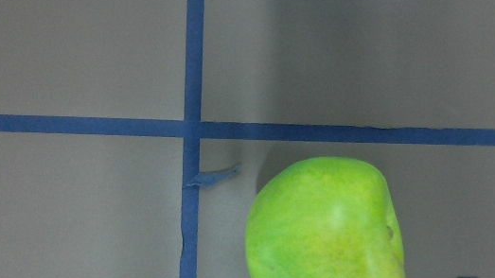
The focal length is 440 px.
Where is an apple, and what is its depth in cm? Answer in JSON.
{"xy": [324, 243], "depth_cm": 18.3}
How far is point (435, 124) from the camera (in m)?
0.260
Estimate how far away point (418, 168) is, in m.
0.261
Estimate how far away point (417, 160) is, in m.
0.260
